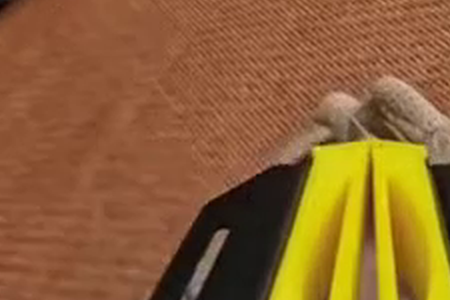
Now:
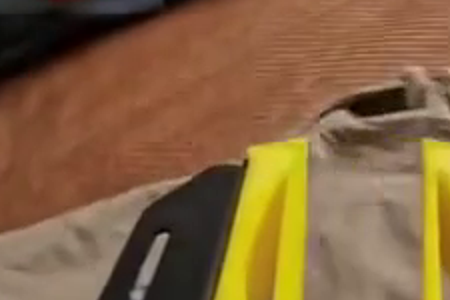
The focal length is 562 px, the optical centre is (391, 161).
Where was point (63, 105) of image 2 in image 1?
out of view
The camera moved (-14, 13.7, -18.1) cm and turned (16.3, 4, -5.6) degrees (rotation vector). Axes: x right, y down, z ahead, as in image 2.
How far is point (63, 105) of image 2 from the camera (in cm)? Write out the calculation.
Same point in image 1: out of view, so can't triangulate
Depth by eye ≈ 60.9 cm
